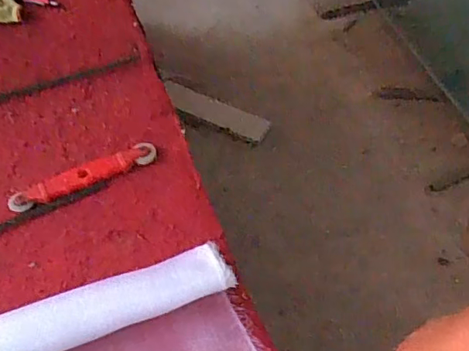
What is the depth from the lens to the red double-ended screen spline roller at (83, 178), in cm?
69.0
